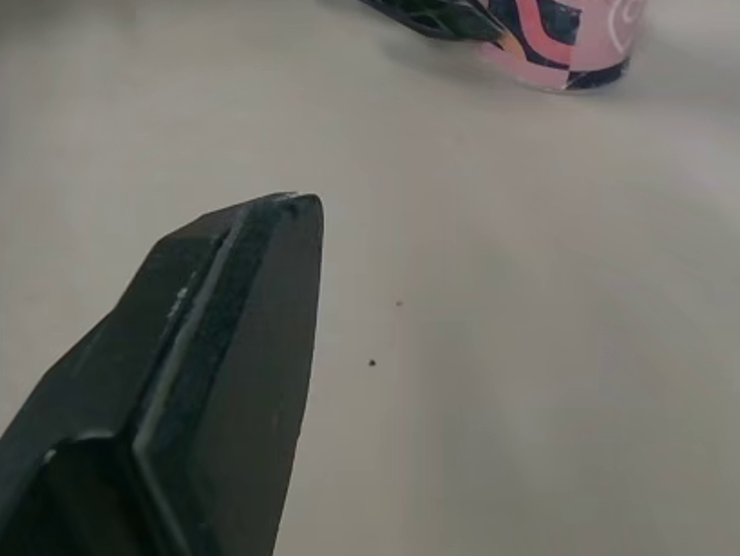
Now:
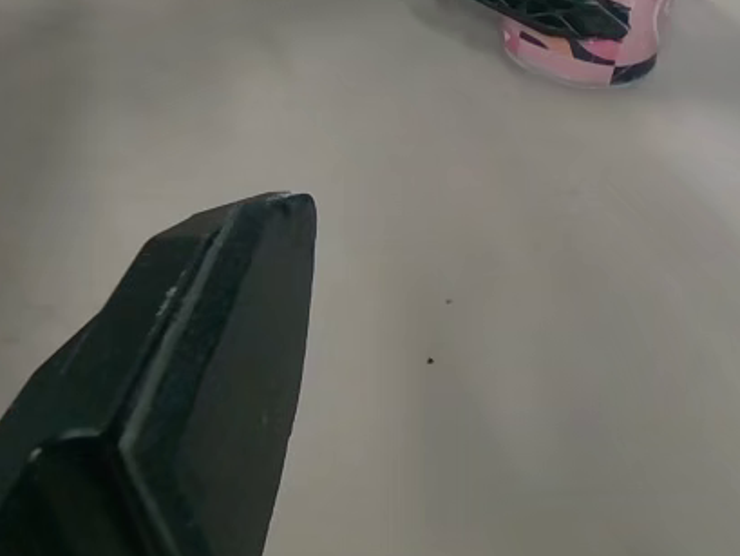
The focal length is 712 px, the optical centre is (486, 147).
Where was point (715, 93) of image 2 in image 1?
[685, 106]
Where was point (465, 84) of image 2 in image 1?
[419, 89]
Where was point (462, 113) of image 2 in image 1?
[410, 118]
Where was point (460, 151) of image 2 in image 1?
[400, 156]
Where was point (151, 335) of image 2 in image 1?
on the gripper
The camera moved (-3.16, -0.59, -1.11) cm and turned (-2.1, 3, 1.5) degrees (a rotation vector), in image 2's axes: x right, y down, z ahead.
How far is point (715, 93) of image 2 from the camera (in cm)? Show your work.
In image 1: (685, 106)
Lens distortion: small
Corrected for the turn = (685, 106) rotated by (2.1, -3, -1.5) degrees = (644, 76)
Shift in x = 644 - 715 = -71 px
Pixels from centre = 644 - 486 = 158 px
Depth = (focal length × move right - pixels from centre × move ahead) / shift = (712 × (-3.16) - 158 × (-1.11)) / (-71) = (-2249.92 - (-175.38)) / (-71) = -2074.54 / (-71) = 29.2 cm
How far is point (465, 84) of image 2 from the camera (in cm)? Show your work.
In image 1: (419, 89)
Lens distortion: small
Corrected for the turn = (419, 89) rotated by (2.1, -3, -1.5) degrees = (379, 64)
Shift in x = 379 - 465 = -86 px
Pixels from centre = 379 - 486 = -107 px
Depth = (focal length × move right - pixels from centre × move ahead) / shift = (712 × (-3.16) - (-107) × (-1.11)) / (-86) = (-2249.92 - 118.77) / (-86) = -2368.69 / (-86) = 27.5 cm
